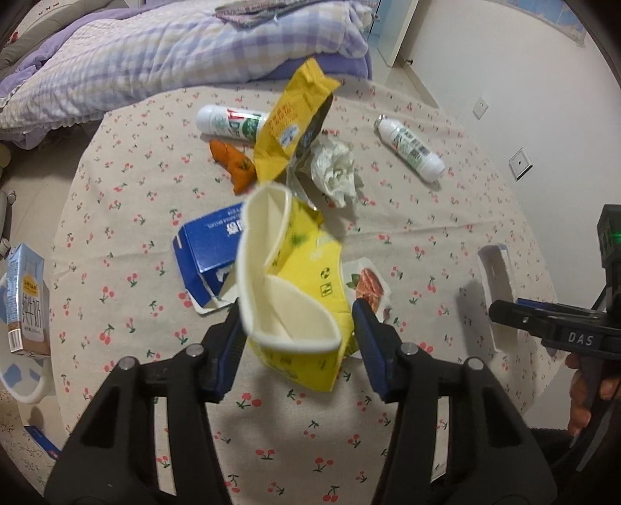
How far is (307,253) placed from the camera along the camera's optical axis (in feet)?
0.448

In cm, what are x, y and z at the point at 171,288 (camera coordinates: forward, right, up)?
(17.1, -10.5, -3.5)

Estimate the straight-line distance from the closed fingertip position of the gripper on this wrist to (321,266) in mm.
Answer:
26

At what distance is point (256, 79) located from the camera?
0.337m

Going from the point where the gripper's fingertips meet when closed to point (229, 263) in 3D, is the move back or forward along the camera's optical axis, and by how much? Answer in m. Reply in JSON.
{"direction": "forward", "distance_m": 0.038}

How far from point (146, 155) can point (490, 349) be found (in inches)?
18.19

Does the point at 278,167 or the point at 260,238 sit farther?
the point at 278,167

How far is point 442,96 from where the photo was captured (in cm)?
102.7

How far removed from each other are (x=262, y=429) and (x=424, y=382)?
0.435ft

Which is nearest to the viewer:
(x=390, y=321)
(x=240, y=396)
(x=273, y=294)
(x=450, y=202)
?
(x=273, y=294)

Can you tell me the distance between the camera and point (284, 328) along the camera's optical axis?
111 millimetres

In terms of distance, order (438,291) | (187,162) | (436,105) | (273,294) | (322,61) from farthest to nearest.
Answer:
(436,105), (322,61), (187,162), (438,291), (273,294)

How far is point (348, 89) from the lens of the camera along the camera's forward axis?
0.345 metres

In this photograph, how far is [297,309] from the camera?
0.114 metres

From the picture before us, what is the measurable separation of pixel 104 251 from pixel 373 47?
9.302 ft

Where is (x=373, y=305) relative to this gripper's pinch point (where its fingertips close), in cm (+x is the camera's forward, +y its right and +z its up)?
(4.2, 5.6, -1.2)

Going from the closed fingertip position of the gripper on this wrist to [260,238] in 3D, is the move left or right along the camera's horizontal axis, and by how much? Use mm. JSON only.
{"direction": "left", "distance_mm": 23}

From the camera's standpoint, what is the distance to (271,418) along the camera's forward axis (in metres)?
0.138

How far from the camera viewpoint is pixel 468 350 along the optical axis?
7.21 inches

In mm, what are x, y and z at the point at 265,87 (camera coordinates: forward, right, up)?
(327, -59, 256)

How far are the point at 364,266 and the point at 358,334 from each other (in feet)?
0.333

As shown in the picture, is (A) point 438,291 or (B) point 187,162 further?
(B) point 187,162

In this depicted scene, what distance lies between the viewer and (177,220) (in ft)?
0.653

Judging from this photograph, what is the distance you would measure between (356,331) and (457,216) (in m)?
0.252

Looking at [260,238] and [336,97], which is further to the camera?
[336,97]

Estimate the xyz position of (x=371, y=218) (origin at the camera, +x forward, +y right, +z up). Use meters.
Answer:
(0.233, 0.071, 0.026)

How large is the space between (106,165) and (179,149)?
11.1 cm
